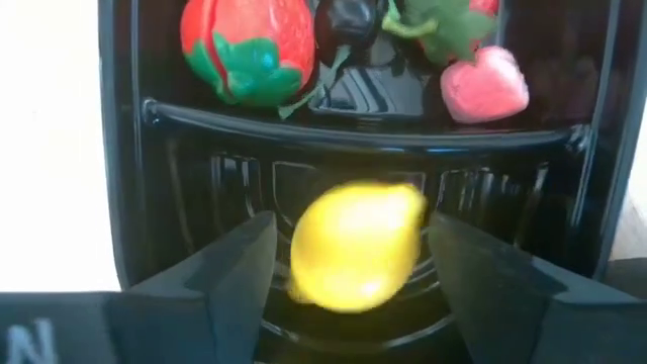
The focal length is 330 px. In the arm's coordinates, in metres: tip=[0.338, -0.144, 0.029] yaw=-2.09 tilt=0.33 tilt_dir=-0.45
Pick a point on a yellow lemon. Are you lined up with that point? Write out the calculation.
Yellow lemon: at (356, 257)
Spot straight below the gripper: (356, 238)
Error right in the image ≈ 0.000 m
Error up in the image ≈ -0.006 m
Image right, in the arm's axes = (cos(yaw), sin(yaw)) = (cos(-2.09), sin(-2.09)) = (-0.496, -0.868)
Image up, in the arm's axes = (-sin(yaw), cos(yaw)) = (0.868, -0.496)
Move = error right * image right + error up * image up = 0.000 * (-0.496, -0.868) + (-0.006) * (0.868, -0.496) = (-0.005, 0.003) m
New position = tip + move = (0.338, -0.144) + (-0.005, 0.003) = (0.333, -0.141) m
Distance to move = sqrt((-0.005)^2 + 0.003^2) = 0.006 m
Lined up (within 0.02 m)? 0.006 < 0.02, so yes
